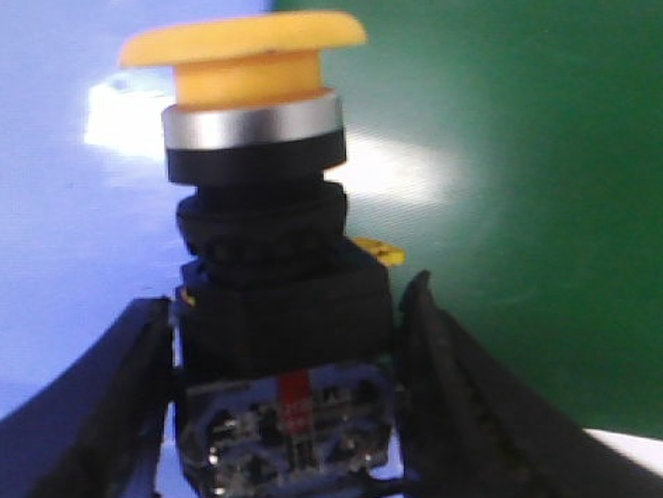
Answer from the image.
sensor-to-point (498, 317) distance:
22.3 cm
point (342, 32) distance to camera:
10.4 cm
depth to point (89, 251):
27.3 cm
